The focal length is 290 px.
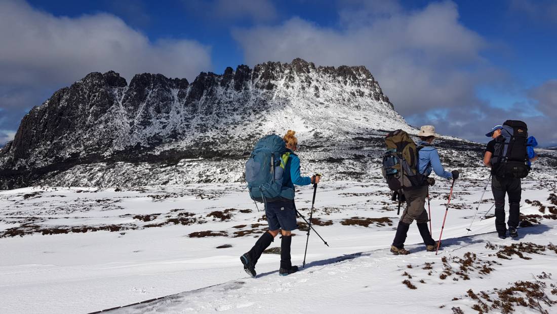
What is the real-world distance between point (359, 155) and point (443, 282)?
64053 millimetres

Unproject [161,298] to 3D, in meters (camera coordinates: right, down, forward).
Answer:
(-1.82, 2.19, 4.57)

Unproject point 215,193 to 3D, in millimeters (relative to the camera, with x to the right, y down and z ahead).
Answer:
(-8795, 5086, 41031)

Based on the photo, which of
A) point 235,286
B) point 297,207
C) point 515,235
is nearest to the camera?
point 235,286

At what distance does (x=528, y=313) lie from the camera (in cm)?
347

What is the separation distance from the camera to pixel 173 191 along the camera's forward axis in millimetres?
46094

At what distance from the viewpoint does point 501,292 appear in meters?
4.00

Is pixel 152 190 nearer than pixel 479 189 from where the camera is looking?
No

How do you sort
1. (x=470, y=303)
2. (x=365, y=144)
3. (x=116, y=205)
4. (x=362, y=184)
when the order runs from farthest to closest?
(x=365, y=144) > (x=362, y=184) > (x=116, y=205) > (x=470, y=303)

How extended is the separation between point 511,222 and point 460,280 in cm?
433

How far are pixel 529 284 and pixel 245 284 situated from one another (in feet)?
14.0

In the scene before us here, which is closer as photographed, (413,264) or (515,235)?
(413,264)

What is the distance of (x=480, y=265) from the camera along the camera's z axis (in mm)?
5418

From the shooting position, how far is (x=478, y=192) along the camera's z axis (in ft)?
101

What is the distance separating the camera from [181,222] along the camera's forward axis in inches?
757

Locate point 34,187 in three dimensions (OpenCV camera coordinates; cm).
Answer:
(-5013, 635, 6047)

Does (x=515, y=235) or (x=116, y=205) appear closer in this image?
(x=515, y=235)

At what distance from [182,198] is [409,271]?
35.1 metres

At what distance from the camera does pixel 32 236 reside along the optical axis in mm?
16188

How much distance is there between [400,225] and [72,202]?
138ft

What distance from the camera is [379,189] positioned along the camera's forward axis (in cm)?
3728

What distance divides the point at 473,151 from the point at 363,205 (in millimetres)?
62927

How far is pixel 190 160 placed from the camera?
71.6 m
